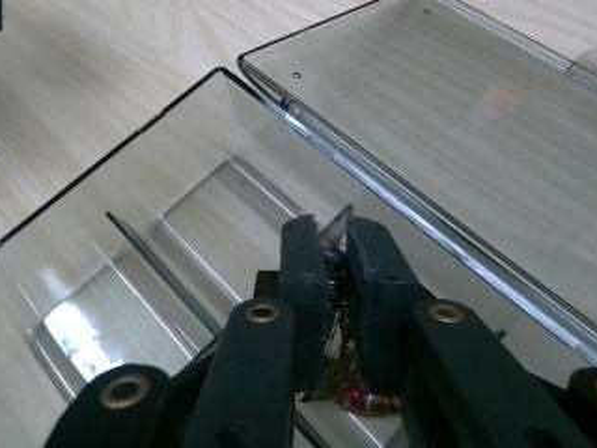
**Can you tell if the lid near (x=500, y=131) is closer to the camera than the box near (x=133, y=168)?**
no

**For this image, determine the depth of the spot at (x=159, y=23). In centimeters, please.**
Around 20.9 cm.

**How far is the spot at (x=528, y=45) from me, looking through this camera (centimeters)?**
18.7 cm, roughly.

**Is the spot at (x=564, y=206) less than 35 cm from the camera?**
yes

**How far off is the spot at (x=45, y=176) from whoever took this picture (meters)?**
Somewhere near 0.178 m.

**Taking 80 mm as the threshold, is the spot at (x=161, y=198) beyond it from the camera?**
yes

